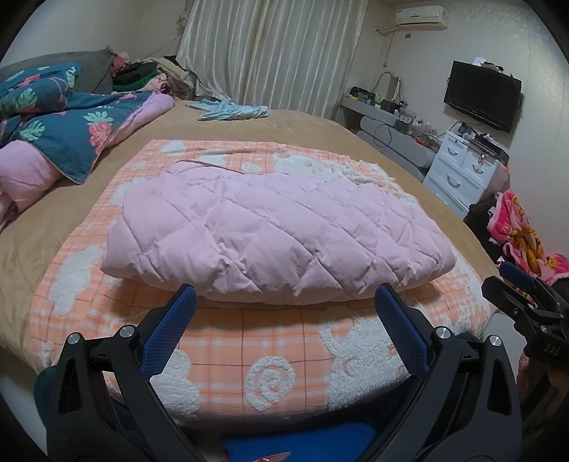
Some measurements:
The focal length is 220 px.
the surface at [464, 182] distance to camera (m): 1.172
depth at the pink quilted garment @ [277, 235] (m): 0.272
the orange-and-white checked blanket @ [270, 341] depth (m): 0.262
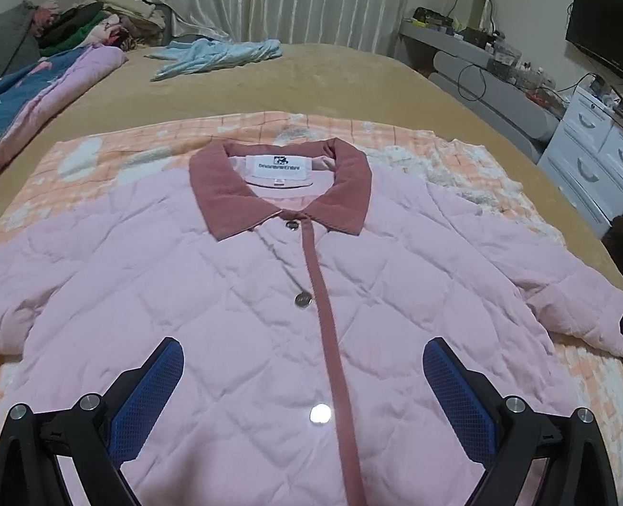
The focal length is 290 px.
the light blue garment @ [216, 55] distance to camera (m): 0.773
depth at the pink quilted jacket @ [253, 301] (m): 0.244
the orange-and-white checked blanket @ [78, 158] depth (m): 0.399
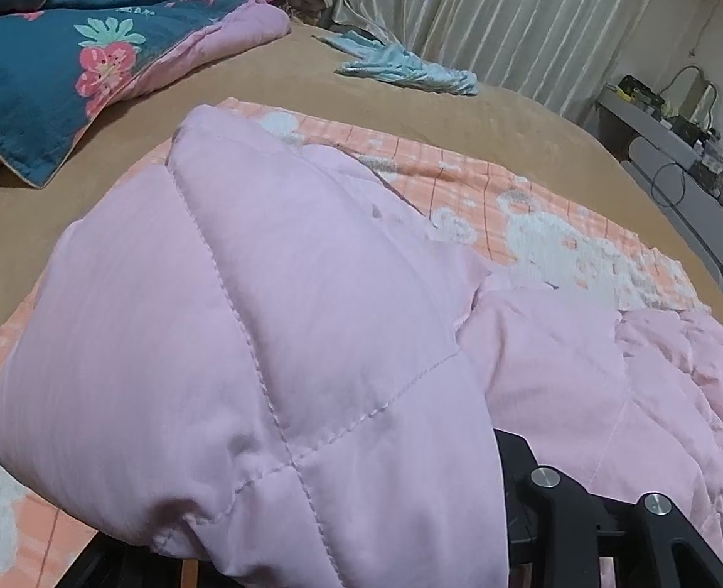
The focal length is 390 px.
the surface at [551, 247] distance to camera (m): 0.528
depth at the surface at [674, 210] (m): 1.472
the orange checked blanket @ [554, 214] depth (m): 0.591
